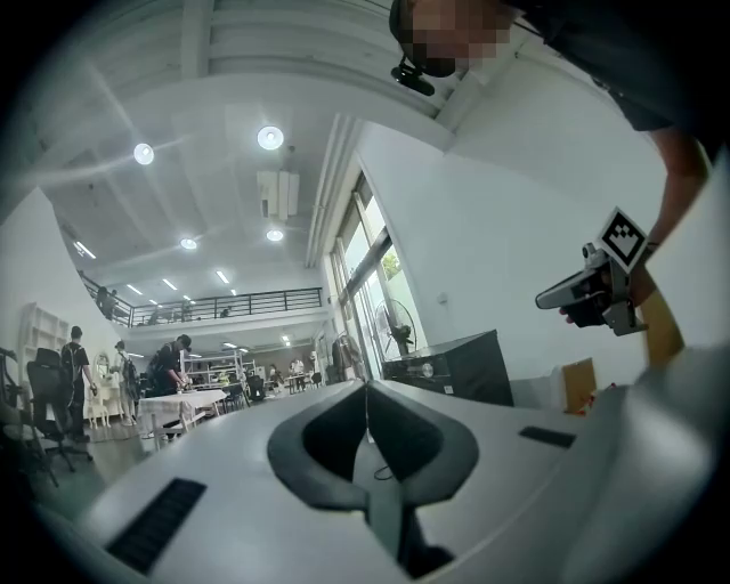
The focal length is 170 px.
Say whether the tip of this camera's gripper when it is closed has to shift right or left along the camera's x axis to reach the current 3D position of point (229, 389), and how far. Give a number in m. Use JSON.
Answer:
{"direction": "left", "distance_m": 3.252}

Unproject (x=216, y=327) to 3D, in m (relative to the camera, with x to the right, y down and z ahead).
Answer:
(-4.475, 1.046, 4.197)

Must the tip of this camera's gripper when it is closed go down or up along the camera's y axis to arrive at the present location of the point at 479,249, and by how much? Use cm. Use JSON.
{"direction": "up", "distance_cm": 40.0}

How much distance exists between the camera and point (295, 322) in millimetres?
5421

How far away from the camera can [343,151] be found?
308.9 centimetres

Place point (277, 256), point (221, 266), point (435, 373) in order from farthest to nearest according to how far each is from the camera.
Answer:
1. point (277, 256)
2. point (221, 266)
3. point (435, 373)

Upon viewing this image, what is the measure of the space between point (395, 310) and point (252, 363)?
4.601 meters

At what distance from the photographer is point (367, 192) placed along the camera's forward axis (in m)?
3.438

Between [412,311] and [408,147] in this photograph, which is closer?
[408,147]

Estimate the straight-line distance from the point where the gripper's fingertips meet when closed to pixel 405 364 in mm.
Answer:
845

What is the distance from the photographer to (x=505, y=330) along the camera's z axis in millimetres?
1019

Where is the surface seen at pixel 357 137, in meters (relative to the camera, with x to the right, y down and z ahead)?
(-0.134, -3.247, 2.832)

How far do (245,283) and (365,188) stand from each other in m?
4.744

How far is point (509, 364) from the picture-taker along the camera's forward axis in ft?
3.210

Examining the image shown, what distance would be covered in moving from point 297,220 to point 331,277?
2178 mm

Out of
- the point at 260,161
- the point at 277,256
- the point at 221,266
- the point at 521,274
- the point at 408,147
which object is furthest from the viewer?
the point at 277,256

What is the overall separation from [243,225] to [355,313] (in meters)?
4.356

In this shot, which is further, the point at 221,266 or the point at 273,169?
the point at 221,266

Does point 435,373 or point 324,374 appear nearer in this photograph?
point 435,373

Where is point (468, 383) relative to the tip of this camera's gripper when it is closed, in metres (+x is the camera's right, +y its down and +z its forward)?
(0.445, 0.341, 0.519)

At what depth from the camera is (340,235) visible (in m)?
5.177

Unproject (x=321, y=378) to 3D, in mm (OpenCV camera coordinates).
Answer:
(-1340, 2649, 4954)

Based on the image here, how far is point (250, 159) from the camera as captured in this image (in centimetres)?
301.1

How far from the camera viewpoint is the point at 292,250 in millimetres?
6015

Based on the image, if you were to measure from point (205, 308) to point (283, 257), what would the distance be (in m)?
3.200

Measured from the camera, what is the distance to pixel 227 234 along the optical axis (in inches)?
176.71

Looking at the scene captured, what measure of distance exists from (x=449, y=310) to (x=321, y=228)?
15.338ft
